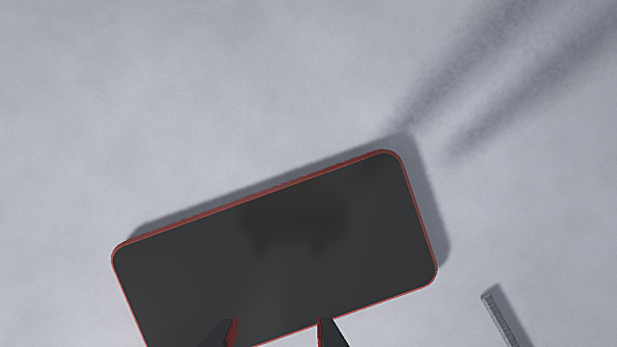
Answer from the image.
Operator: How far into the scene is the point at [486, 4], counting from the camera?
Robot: roughly 17.1 cm
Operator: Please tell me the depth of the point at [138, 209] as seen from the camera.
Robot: roughly 17.8 cm
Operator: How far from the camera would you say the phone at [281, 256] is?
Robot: roughly 17.2 cm
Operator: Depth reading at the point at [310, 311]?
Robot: roughly 17.5 cm
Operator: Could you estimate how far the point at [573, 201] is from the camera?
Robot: roughly 18.0 cm
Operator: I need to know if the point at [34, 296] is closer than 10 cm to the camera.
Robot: nope
